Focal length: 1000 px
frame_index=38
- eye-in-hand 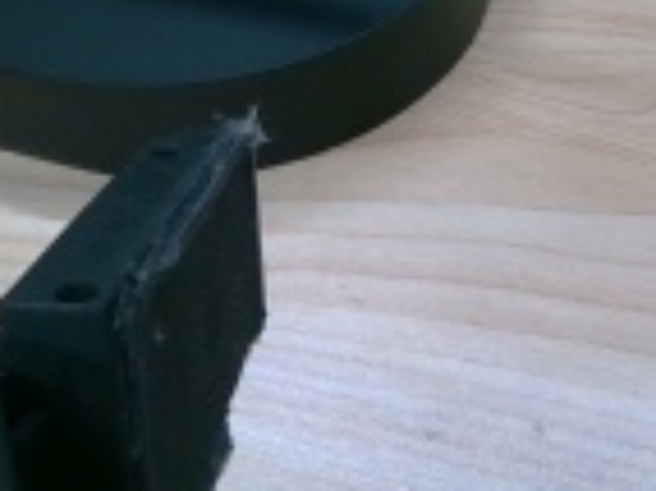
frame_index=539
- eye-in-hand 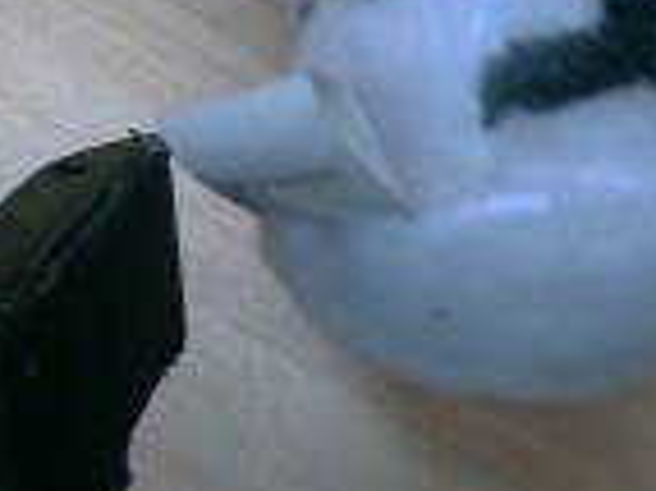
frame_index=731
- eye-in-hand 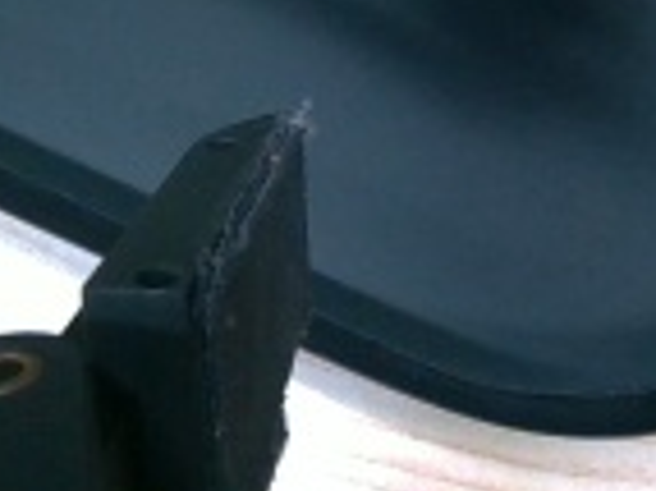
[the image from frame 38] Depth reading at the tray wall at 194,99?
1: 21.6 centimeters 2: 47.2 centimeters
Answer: 1
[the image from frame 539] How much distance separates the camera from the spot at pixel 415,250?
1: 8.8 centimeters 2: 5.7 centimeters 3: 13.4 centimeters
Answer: 1
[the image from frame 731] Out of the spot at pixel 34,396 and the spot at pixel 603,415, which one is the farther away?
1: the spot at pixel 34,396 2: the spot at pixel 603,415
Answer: 2
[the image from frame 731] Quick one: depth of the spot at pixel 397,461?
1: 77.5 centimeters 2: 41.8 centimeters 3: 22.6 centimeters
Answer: 3
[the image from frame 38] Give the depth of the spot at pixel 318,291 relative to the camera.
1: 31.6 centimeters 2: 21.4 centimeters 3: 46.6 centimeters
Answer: 2
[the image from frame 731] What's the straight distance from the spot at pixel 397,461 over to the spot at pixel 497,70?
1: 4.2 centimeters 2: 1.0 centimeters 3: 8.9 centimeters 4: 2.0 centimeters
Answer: 3
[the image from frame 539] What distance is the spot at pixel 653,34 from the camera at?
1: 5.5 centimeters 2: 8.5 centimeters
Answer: 2
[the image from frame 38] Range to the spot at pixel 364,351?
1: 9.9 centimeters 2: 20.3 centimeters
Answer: 2
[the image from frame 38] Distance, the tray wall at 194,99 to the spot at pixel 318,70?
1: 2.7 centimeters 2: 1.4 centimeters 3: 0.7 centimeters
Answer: 1
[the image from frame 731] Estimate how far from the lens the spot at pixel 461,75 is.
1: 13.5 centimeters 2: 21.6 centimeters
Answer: 2
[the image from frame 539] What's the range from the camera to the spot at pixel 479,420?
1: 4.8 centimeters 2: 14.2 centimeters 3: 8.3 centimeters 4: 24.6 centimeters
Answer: 2
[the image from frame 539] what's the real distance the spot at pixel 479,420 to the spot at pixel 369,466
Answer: 1.7 centimeters
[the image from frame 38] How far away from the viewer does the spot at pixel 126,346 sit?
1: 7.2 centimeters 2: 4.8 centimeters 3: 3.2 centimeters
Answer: 1
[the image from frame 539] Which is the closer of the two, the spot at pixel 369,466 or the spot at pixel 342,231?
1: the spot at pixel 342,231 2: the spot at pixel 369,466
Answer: 1
